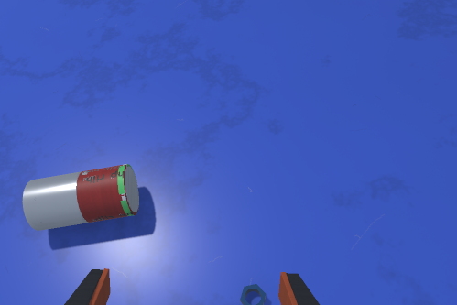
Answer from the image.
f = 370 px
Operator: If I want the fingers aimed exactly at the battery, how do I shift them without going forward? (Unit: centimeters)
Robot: 5.4 cm left / 1.7 cm up
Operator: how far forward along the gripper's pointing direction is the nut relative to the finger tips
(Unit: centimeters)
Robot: Approximately 1.6 cm
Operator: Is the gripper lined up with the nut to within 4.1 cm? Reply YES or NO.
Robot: YES
